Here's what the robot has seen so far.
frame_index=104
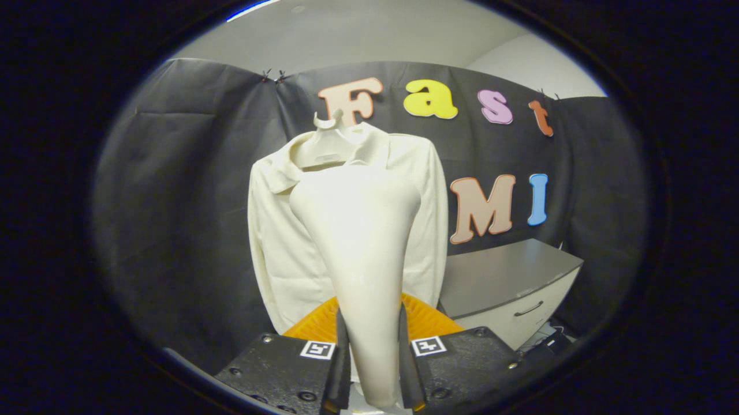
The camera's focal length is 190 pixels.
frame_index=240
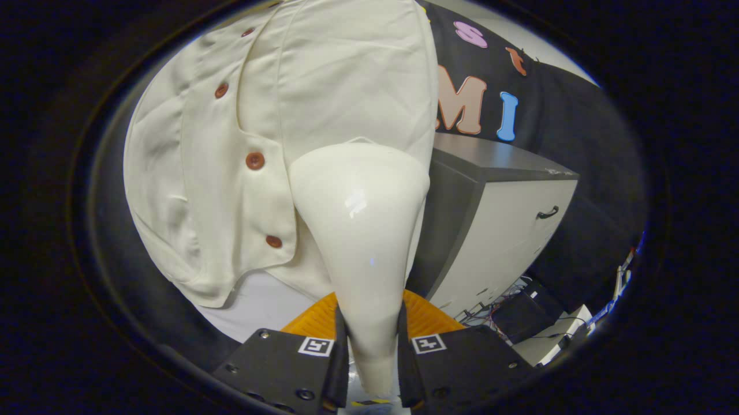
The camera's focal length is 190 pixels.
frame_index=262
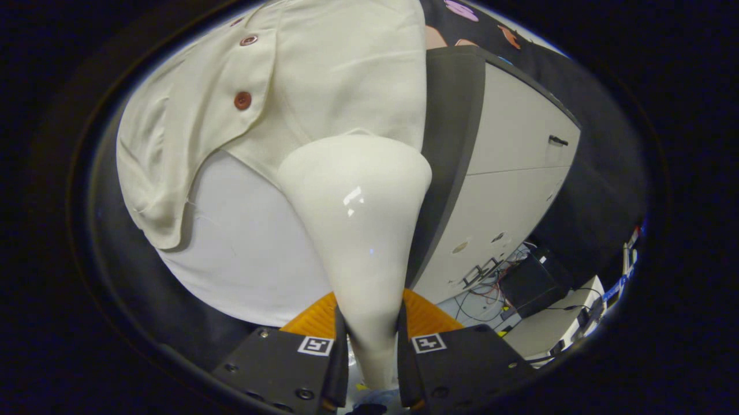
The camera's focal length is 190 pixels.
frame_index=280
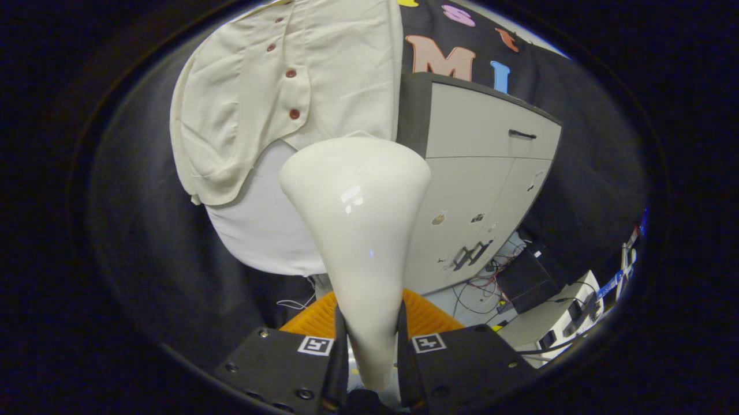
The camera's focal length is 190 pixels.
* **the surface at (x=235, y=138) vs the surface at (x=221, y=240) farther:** surface at (x=221, y=240)
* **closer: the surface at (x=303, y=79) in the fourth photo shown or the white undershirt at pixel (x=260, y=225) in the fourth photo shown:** surface at (x=303, y=79) in the fourth photo shown
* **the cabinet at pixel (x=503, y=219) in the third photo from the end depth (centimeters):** 19
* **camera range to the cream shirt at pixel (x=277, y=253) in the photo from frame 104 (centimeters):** 35
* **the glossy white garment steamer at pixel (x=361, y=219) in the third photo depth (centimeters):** 11
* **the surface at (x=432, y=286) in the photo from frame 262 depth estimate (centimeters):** 44
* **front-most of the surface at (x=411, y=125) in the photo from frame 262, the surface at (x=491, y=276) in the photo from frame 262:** surface at (x=411, y=125) in the photo from frame 262
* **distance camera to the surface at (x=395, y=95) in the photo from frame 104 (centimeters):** 64
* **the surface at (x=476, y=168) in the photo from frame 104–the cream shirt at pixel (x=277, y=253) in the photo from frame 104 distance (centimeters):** 78
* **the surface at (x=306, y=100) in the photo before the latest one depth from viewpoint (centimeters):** 10
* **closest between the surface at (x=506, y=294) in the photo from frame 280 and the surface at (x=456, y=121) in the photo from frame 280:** surface at (x=456, y=121) in the photo from frame 280
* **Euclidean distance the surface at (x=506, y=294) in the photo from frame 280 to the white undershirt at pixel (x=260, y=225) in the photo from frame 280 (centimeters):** 143
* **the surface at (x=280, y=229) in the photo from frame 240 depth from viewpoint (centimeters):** 13
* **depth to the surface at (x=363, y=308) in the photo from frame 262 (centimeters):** 10
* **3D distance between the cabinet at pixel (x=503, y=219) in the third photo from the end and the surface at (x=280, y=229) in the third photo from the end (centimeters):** 24
